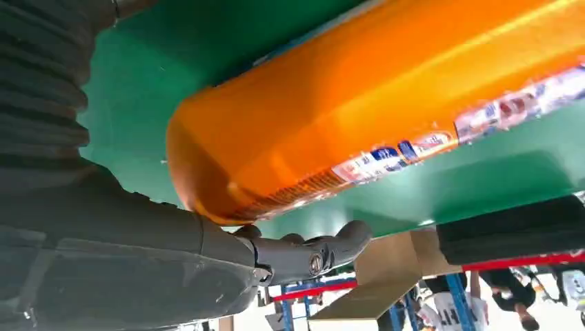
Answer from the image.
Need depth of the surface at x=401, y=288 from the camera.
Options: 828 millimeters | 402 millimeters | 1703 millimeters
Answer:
828 millimeters
